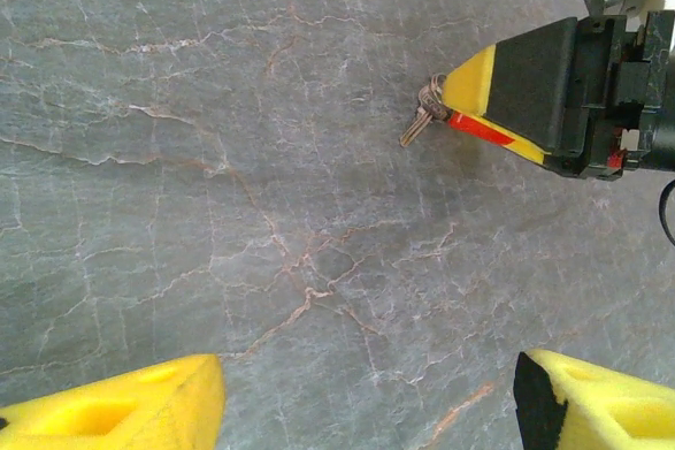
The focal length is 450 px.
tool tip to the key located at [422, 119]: 8 inches
